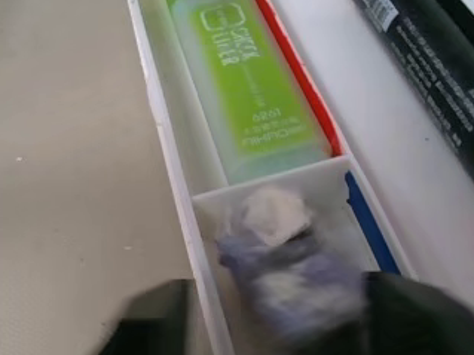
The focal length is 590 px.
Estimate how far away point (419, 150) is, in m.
0.155
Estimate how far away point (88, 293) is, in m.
0.147
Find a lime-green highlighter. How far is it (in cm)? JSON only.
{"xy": [262, 121], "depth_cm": 15.2}
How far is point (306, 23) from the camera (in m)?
0.196
